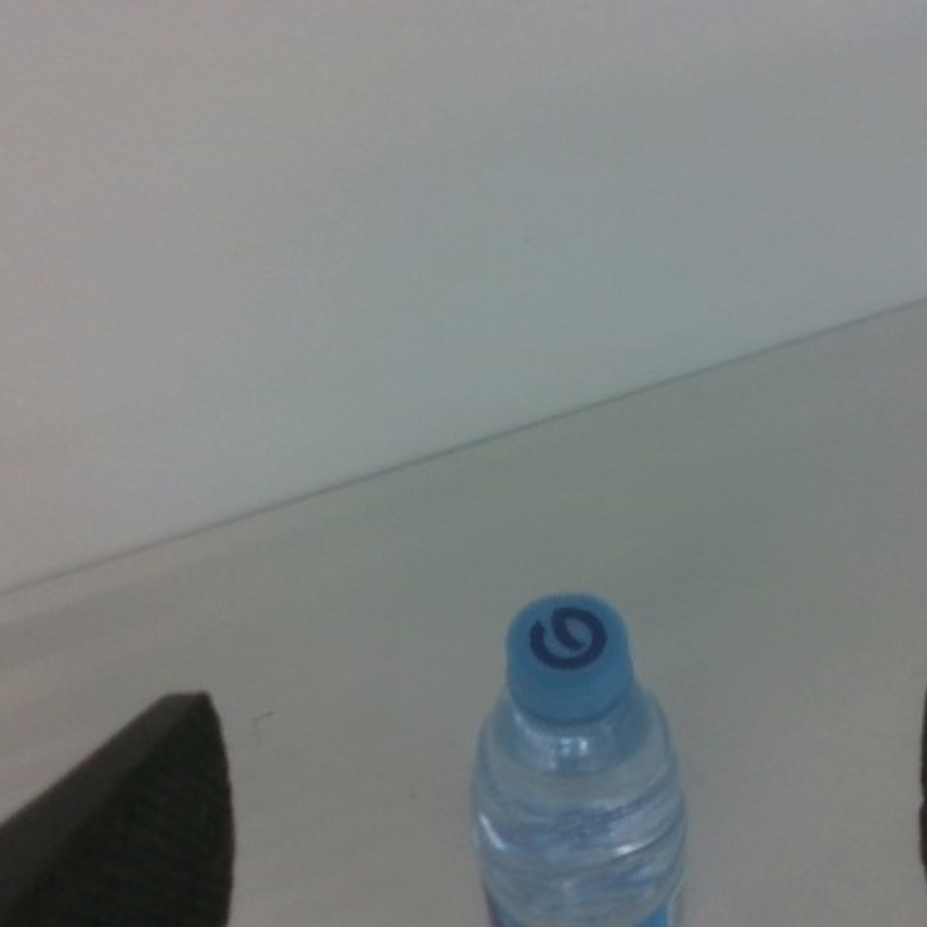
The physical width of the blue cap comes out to 0.031 metres.
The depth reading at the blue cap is 0.297 metres.
